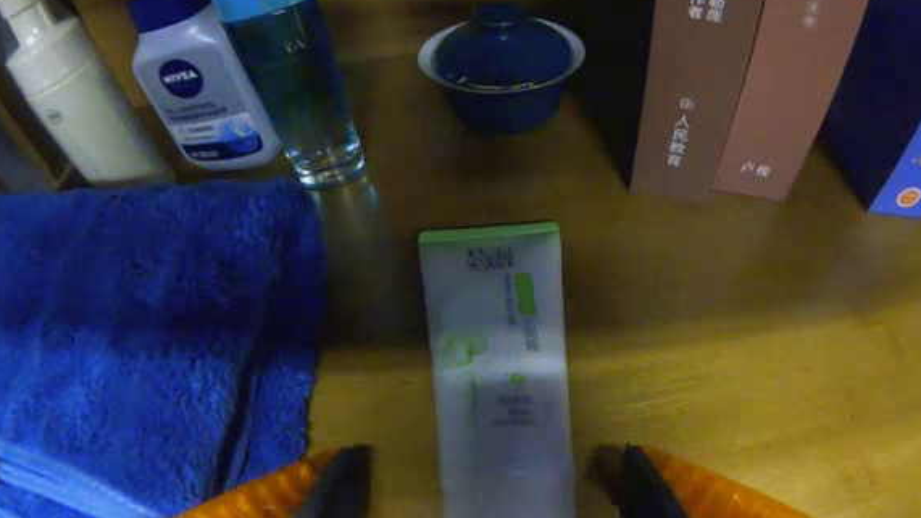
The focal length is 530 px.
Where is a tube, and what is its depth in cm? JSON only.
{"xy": [499, 396], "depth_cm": 16.6}
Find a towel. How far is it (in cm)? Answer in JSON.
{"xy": [112, 363], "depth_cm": 11.8}
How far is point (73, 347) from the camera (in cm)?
12.0
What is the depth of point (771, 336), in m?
0.177
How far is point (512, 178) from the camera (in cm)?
23.5
